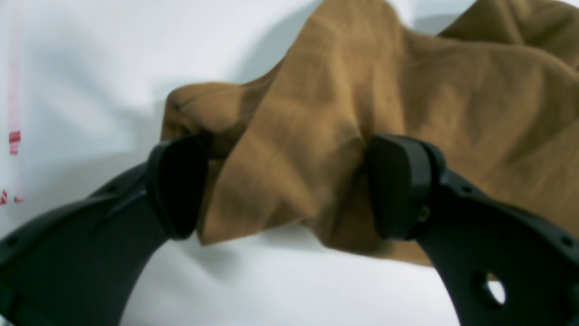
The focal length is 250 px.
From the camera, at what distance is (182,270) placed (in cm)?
14.6

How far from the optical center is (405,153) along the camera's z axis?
0.244 ft

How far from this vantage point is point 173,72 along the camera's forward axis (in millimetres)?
155

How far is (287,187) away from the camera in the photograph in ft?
0.336

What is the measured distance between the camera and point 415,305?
0.468 feet

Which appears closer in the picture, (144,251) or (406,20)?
(144,251)

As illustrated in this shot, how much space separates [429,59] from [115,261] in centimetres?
15.4

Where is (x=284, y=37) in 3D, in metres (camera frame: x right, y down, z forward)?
(-0.006, -0.081, 0.155)

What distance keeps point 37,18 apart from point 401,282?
0.942ft

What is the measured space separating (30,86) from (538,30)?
0.295 m

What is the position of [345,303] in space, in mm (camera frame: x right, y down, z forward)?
(30, 80, 143)

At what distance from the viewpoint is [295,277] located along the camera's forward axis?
145 millimetres

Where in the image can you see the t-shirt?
(339, 91)

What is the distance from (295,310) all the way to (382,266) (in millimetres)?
57

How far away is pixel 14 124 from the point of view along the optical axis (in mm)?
153

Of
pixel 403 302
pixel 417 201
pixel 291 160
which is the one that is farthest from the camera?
pixel 403 302

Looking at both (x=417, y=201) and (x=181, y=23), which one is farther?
(x=181, y=23)

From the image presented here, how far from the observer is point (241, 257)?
0.146 meters
